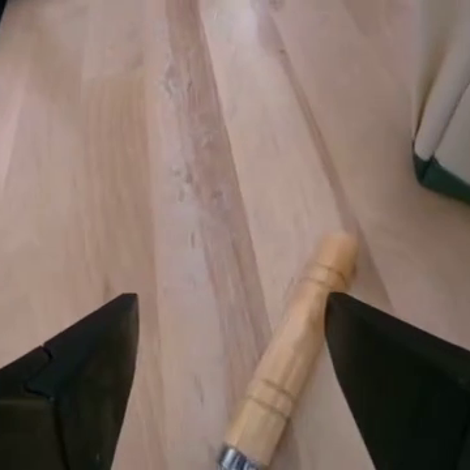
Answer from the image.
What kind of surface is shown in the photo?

A light wooden surface

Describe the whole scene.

A wooden handle with carved rings and a metal collar lies on a light wood surface, between two black gripper fingers. Part of a pale object with a dark green corner is visible at the right edge. There is a small dark patch in the top left corner.

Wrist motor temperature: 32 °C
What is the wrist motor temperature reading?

32 °C

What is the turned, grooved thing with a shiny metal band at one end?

A wooden handle

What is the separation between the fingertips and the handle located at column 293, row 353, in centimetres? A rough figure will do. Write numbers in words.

six centimetres

